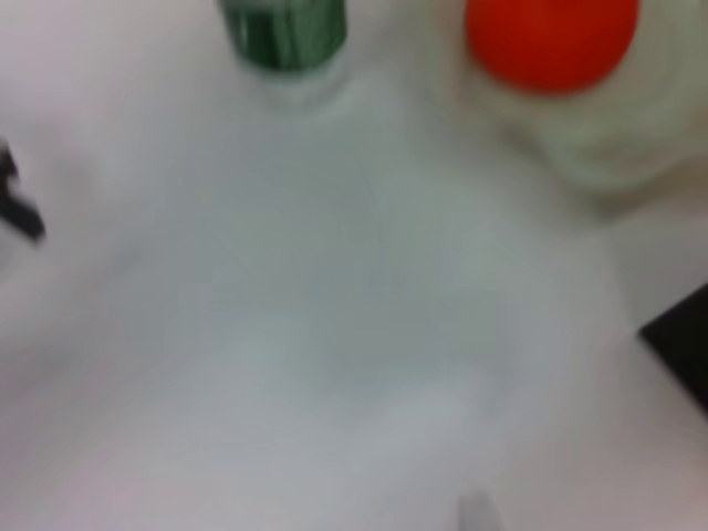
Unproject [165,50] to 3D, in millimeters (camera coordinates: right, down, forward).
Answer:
(-104, -115, 358)

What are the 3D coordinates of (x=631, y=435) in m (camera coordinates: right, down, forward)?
(0.113, 0.071, 0.283)

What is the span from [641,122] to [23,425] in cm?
31.7

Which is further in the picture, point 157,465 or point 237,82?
point 237,82

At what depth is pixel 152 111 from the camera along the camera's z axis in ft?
1.130

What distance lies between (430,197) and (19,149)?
0.206 meters

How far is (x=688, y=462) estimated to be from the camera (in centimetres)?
27.8

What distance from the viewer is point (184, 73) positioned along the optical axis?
35.2 centimetres

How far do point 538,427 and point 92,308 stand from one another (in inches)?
8.06

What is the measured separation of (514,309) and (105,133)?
0.219 meters

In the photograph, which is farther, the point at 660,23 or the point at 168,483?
the point at 660,23

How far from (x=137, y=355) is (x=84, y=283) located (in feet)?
0.146

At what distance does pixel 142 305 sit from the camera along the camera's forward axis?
30.8cm

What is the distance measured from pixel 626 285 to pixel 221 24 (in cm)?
24.6

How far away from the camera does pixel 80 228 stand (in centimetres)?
32.2

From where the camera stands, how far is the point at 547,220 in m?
0.318

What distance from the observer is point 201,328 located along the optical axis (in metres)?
0.303

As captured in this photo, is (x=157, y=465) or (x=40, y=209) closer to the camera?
(x=157, y=465)

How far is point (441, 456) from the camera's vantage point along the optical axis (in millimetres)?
281

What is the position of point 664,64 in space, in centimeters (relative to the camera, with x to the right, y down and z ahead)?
(15.4, -10.3, 34.4)

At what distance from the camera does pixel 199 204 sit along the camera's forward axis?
325mm
